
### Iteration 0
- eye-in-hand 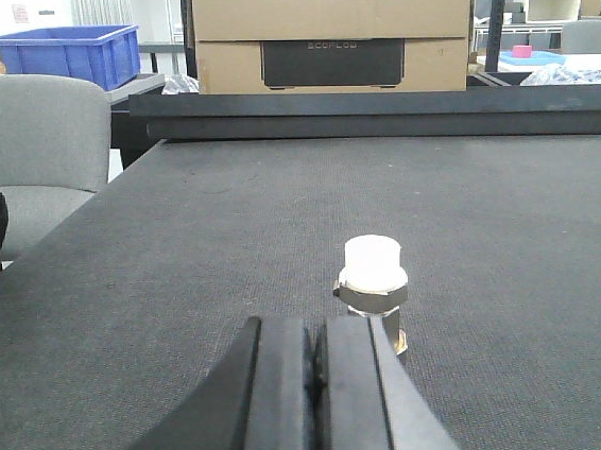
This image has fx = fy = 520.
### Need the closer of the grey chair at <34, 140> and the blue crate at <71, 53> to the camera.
The grey chair.

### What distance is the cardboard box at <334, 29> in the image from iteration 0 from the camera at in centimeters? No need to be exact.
Approximately 84 cm.

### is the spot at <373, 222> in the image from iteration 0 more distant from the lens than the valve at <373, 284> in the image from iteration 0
Yep.


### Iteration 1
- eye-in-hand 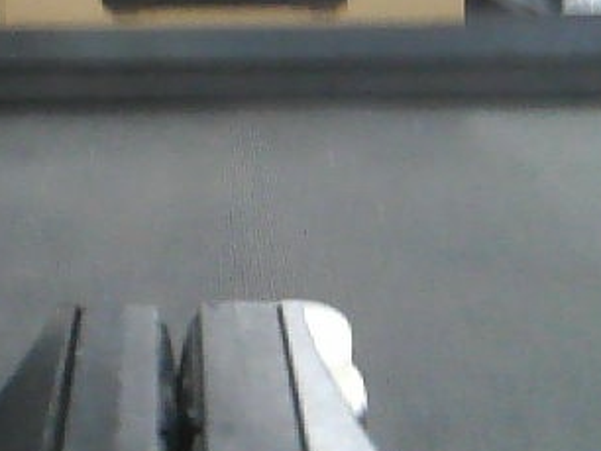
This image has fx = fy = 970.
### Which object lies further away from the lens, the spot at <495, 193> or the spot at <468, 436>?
The spot at <495, 193>.

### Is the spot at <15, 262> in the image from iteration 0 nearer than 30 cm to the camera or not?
Nope.

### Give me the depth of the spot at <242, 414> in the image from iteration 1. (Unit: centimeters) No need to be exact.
Approximately 9 cm.

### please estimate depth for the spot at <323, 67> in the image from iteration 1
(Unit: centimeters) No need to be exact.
Approximately 90 cm.

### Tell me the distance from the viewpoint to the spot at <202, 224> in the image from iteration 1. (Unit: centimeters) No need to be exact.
Approximately 63 cm.

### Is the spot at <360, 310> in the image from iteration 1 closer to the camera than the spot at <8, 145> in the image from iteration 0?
Yep.

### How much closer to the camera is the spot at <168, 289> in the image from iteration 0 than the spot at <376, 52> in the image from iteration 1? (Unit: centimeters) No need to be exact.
44 cm.

